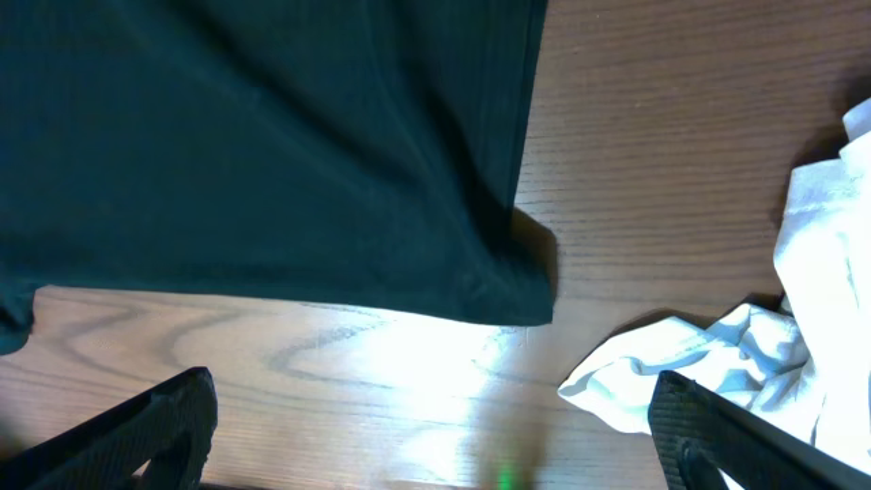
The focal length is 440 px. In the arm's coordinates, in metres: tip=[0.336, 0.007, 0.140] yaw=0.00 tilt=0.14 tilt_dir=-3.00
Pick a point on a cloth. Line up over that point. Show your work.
Cloth: pixel (781, 361)
Going straight down, the gripper lands at: (475, 184)
Error right in the image ≈ 0.164 m
Error up in the image ≈ -0.080 m
Image right, in the arm's axes = (cos(yaw), sin(yaw)) = (cos(0.00), sin(0.00)) = (1.000, 0.000)
Image up, in the arm's axes = (-sin(yaw), cos(yaw)) = (0.000, 1.000)
Move = error right * image right + error up * image up = 0.164 * (1.000, 0.000) + (-0.080) * (0.000, 1.000) = (0.164, -0.080) m
Target = tip + move = (0.336, 0.007) + (0.164, -0.080) = (0.500, -0.073) m
Distance to move = sqrt(0.164^2 + (-0.080)^2) = 0.182 m
Lined up to begin with (within 0.02 m)? 0.182 >= 0.02, so no
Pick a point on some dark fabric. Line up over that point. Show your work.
Dark fabric: pixel (261, 149)
Going straight down, the gripper lands at: (475, 184)
Error right in the image ≈ -0.119 m
Error up in the image ≈ 0.013 m
Image right, in the arm's axes = (cos(yaw), sin(yaw)) = (cos(0.00), sin(0.00)) = (1.000, 0.000)
Image up, in the arm's axes = (-sin(yaw), cos(yaw)) = (0.000, 1.000)
Move = error right * image right + error up * image up = -0.119 * (1.000, 0.000) + 0.013 * (0.000, 1.000) = (-0.119, 0.013) m
Target = tip + move = (0.336, 0.007) + (-0.119, 0.013) = (0.217, 0.020) m
Distance to move = sqrt((-0.119)^2 + 0.013^2) = 0.120 m
Lined up to begin with (within 0.02 m)? 0.120 >= 0.02, so no
